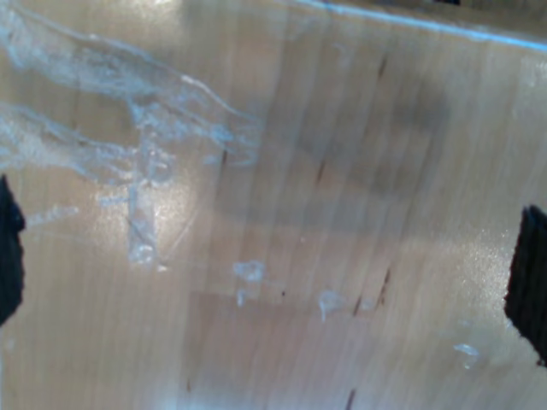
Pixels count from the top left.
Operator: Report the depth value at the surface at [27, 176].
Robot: Estimated at 4.2 inches.
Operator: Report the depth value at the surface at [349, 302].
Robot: Estimated at 4.6 inches.
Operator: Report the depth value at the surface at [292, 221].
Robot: Estimated at 4.3 inches.
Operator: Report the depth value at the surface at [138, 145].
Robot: Estimated at 4.1 inches.
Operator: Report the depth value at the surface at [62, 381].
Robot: Estimated at 5.2 inches.
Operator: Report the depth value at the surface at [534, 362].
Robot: Estimated at 4.8 inches.
